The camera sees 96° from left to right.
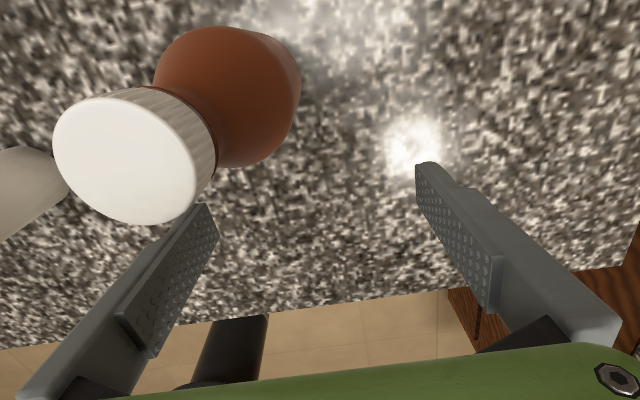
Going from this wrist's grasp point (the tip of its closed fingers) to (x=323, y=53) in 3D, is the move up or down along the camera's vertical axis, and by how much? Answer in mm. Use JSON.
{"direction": "up", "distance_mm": 113}

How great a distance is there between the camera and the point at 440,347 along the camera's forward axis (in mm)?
1849

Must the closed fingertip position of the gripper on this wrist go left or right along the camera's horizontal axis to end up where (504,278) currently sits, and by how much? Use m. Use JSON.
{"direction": "right", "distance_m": 0.054}

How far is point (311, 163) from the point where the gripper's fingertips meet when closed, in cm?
12.1

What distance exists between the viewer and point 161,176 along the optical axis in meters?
0.07

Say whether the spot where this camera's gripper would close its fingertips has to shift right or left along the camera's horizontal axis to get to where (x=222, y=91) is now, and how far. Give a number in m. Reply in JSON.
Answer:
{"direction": "left", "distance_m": 0.031}

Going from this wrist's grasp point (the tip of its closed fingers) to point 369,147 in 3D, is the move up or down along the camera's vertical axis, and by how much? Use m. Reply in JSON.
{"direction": "up", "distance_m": 0.048}

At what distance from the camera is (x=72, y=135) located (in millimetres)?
66

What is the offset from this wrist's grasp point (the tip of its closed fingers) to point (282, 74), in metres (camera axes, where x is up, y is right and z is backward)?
(0.062, -0.014, 0.008)

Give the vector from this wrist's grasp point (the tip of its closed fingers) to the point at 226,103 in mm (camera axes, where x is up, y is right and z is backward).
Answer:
(36, -29, 42)

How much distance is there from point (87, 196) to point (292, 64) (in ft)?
0.48

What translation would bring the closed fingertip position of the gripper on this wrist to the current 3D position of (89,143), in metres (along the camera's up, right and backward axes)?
(0.015, -0.049, 0.079)

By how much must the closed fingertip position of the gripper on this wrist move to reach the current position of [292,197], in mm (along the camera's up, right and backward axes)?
(4, -22, -132)

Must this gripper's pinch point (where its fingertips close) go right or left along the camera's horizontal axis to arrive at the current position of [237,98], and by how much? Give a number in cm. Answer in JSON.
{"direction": "left", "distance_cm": 2.7}

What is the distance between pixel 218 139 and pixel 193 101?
0.01m

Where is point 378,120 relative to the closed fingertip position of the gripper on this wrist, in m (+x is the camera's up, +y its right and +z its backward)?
(0.069, 0.054, -0.098)

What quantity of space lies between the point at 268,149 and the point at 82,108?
0.284 feet

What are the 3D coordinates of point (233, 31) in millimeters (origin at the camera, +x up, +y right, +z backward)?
(76, -39, -129)

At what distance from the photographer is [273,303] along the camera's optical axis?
34.7 cm

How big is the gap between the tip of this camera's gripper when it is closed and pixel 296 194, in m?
0.13
